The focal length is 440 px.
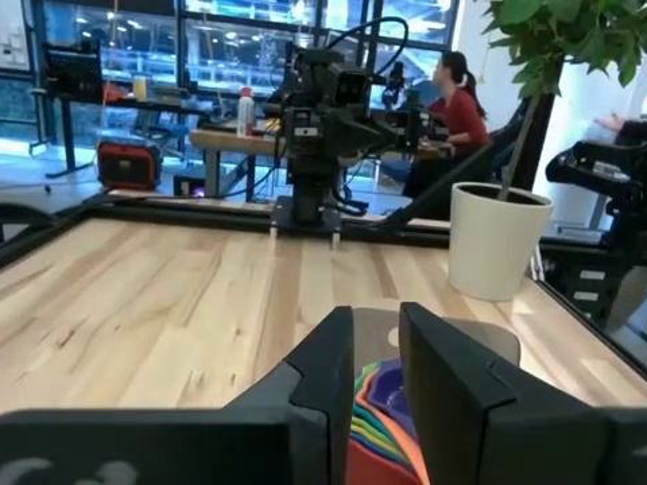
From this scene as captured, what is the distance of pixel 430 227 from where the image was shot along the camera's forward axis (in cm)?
83.1

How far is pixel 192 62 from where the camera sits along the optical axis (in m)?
3.818

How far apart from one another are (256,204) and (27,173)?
157.14 inches

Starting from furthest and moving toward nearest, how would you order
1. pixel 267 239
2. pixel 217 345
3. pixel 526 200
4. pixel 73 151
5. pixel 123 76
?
pixel 73 151 > pixel 123 76 > pixel 267 239 > pixel 526 200 > pixel 217 345

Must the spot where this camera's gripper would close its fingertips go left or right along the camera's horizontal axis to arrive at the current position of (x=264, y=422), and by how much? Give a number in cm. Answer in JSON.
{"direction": "left", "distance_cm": 1.8}

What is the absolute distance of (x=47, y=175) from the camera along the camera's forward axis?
3.930 meters

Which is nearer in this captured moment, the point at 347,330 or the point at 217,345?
the point at 347,330

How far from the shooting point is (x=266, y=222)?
2.518ft

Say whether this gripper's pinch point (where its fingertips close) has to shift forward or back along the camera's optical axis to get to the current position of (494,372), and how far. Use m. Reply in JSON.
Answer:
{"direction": "back", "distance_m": 0.041}

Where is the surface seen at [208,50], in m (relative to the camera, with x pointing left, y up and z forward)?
(0.994, 1.655, 3.787)

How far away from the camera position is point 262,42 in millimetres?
3763

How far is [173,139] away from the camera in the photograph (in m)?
3.967

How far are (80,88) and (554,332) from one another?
4414 millimetres

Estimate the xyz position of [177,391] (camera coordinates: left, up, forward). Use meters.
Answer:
(0.121, -0.123, 0.360)

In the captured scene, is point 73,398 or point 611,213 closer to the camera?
point 73,398

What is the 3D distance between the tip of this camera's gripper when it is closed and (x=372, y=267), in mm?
560

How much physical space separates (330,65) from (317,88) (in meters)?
0.036

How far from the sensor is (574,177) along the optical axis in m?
0.895

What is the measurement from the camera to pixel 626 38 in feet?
1.494

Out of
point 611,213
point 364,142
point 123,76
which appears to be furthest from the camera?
point 123,76

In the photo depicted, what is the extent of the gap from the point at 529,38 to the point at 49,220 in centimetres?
69.2

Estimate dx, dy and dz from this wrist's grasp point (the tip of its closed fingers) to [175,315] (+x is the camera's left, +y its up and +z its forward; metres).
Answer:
(0.171, -0.059, 0.362)

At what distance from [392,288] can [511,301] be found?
0.546 ft

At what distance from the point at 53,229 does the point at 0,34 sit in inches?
183.55

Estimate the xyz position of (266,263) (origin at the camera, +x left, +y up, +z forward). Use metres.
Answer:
(0.083, -0.030, 0.634)

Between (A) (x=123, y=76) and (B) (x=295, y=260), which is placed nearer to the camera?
(B) (x=295, y=260)

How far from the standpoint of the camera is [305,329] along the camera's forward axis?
0.472 meters
